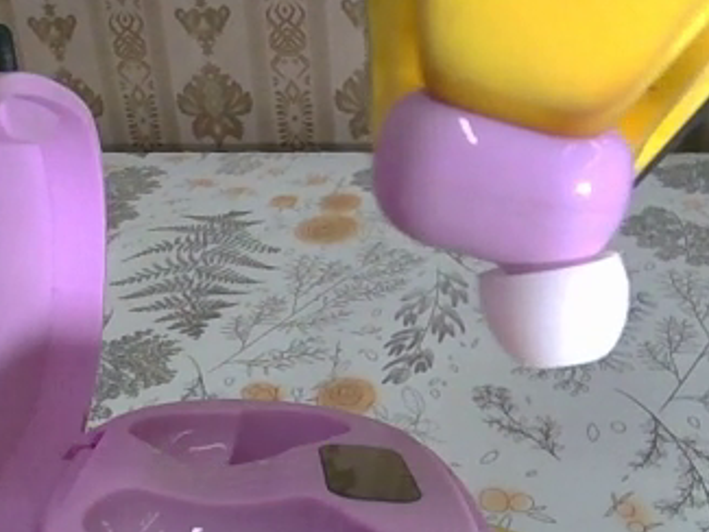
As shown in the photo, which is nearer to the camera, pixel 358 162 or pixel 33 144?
pixel 33 144

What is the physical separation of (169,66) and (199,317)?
0.336 m

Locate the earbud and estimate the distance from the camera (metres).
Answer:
[505, 190], 0.068 metres

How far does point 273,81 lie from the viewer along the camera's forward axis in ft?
2.323

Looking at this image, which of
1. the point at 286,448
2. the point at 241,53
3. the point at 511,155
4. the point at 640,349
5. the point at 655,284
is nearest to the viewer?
the point at 511,155

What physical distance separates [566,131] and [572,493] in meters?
0.289

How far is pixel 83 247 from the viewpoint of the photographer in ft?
0.320

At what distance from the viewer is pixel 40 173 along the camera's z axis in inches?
3.42

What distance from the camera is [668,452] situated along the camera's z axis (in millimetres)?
351

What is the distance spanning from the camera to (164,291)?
487 mm

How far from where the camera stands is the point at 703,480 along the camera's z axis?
0.336 m

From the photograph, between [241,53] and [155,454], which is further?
[241,53]

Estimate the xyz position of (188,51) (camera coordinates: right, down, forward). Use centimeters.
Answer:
(-14.1, -18.2, 70.8)

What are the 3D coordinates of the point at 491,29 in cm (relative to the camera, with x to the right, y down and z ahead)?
(1.0, -1.8, 6.6)

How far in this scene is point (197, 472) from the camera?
0.079 meters

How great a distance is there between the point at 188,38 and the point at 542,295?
678mm

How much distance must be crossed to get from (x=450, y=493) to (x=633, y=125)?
0.121 ft

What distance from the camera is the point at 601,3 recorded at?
6.5cm
